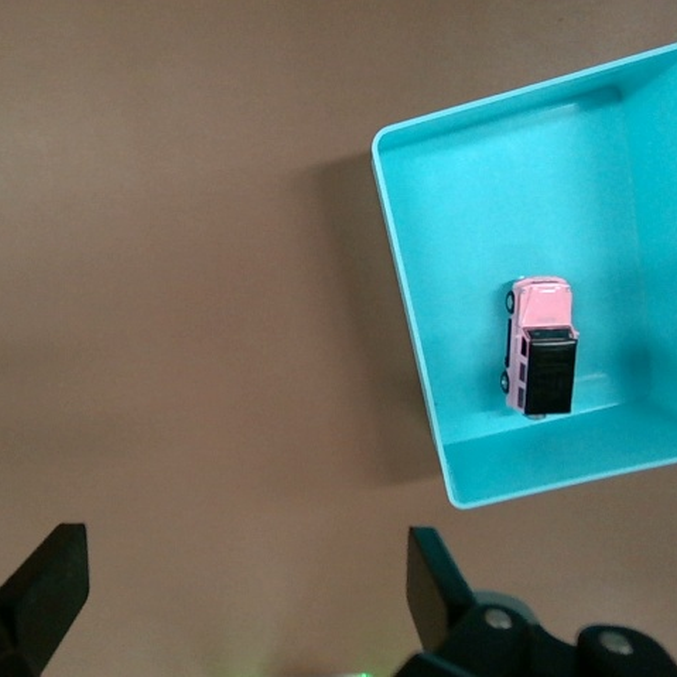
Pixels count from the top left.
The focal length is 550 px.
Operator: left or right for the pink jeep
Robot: right
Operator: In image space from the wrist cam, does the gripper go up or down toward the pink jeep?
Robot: up
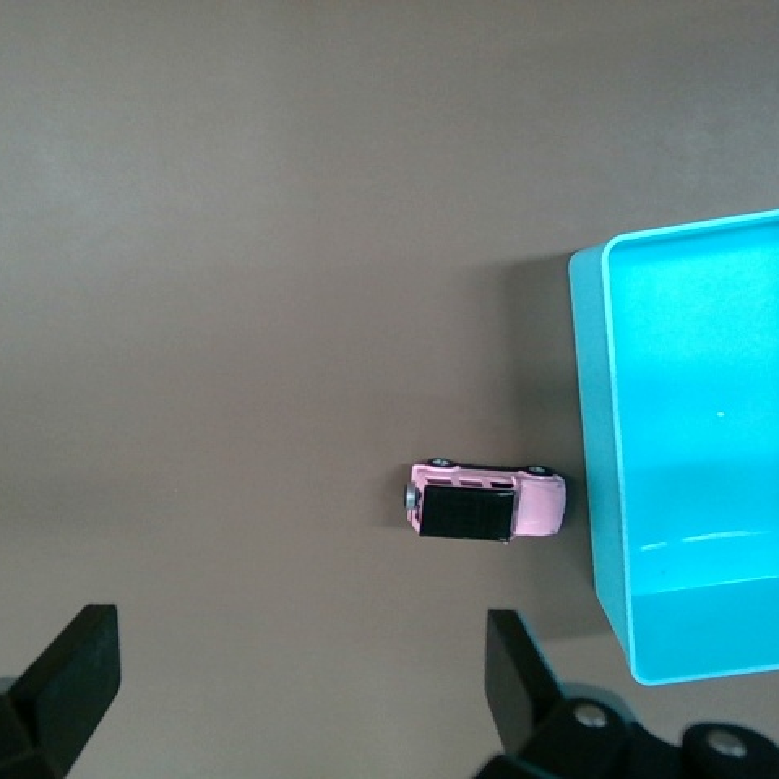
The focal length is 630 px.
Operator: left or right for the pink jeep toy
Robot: right
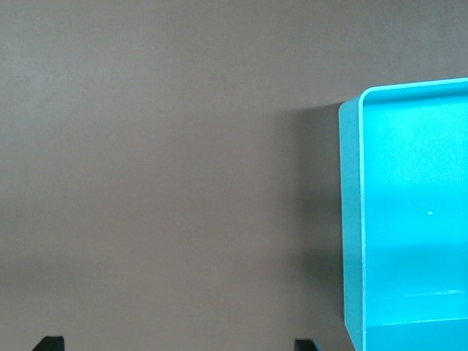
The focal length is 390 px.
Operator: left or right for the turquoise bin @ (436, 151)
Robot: right
